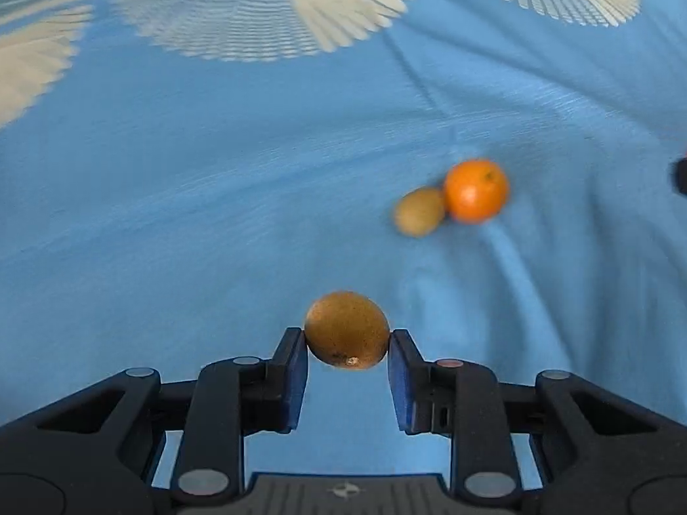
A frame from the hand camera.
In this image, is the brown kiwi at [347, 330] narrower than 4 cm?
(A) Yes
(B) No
A
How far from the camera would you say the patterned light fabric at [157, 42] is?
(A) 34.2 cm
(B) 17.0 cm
A
